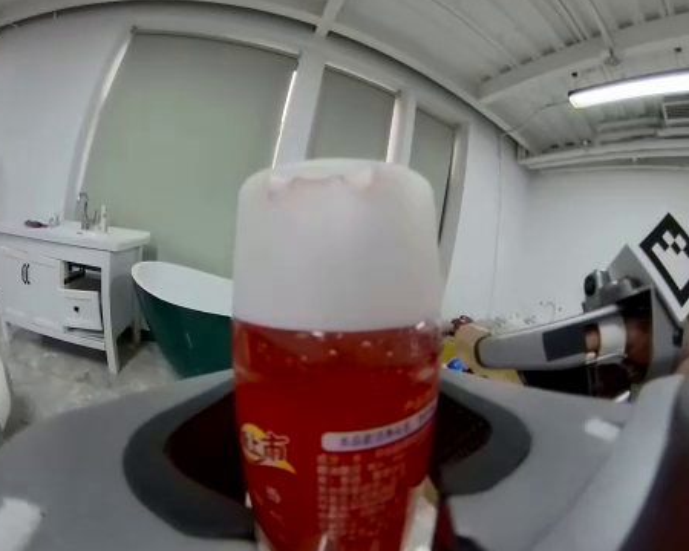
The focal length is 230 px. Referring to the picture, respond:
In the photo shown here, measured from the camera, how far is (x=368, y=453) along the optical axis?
0.068 meters

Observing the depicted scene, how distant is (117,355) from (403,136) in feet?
8.763

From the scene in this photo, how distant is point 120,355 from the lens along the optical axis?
1.078 meters

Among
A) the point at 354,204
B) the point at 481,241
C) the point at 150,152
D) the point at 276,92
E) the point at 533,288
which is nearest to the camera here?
the point at 354,204

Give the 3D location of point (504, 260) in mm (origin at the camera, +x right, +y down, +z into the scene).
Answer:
(2068, -160, 2700)

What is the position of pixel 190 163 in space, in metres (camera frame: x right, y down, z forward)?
(-1.135, -0.828, 1.381)

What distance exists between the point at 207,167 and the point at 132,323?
50.25 inches

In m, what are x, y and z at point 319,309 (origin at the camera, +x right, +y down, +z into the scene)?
(-0.007, 0.010, 0.066)

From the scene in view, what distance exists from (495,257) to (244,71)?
10.692 feet

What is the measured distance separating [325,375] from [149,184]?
1.996m

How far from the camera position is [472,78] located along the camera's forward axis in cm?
173.4

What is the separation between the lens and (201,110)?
1308 millimetres

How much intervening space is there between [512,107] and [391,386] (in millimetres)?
3222

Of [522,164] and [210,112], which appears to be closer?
[210,112]

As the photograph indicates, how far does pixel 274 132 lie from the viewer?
1576 millimetres

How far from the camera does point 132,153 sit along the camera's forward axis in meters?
1.170

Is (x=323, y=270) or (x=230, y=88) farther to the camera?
(x=230, y=88)

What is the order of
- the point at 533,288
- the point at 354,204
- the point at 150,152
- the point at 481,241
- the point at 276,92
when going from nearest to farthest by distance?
the point at 354,204 → the point at 150,152 → the point at 276,92 → the point at 481,241 → the point at 533,288

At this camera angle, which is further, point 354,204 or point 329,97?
point 329,97

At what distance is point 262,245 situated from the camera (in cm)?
7.0

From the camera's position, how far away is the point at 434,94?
1.838 metres

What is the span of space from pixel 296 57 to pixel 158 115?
4.031ft

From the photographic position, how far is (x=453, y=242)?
2.306 m
